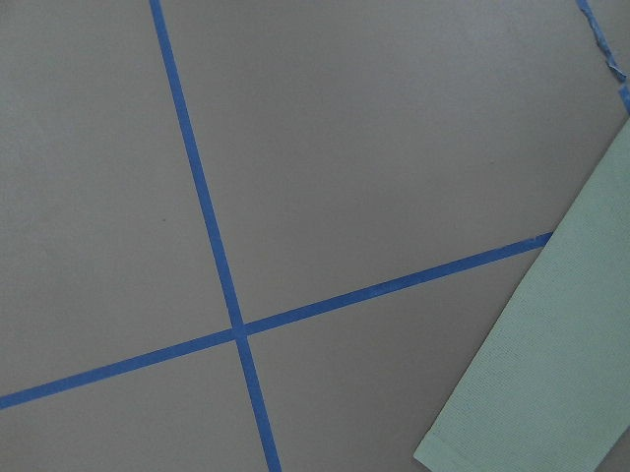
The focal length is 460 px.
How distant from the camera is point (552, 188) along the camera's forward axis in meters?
0.410

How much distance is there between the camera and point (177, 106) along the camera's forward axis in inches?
16.82

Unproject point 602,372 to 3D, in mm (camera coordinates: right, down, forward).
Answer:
(239, 111, 379)

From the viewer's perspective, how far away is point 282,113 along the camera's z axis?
42.5cm

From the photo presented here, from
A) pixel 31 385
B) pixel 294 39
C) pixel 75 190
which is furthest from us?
pixel 294 39

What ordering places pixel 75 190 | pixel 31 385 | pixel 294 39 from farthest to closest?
pixel 294 39, pixel 75 190, pixel 31 385

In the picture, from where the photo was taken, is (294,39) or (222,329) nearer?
(222,329)

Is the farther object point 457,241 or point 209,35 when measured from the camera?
point 209,35

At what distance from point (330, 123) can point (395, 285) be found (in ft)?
0.524

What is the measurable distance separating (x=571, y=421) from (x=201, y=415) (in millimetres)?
302

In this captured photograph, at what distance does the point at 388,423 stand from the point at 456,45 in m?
0.350

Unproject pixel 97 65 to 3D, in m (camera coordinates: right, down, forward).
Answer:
(-0.208, -0.166, 0.436)

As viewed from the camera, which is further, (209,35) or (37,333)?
(209,35)

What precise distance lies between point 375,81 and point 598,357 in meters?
0.311

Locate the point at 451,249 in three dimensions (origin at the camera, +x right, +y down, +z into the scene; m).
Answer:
(0.119, 0.009, 0.400)

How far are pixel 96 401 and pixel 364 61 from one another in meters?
0.384

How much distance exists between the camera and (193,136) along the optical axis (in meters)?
0.421

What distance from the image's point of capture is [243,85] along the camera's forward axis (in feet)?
1.415

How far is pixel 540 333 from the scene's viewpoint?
38.5cm

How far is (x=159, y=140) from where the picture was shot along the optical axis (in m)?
0.421

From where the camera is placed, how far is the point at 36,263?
1.312ft

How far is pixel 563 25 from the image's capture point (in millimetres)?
441

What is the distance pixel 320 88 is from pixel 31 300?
31.9 centimetres
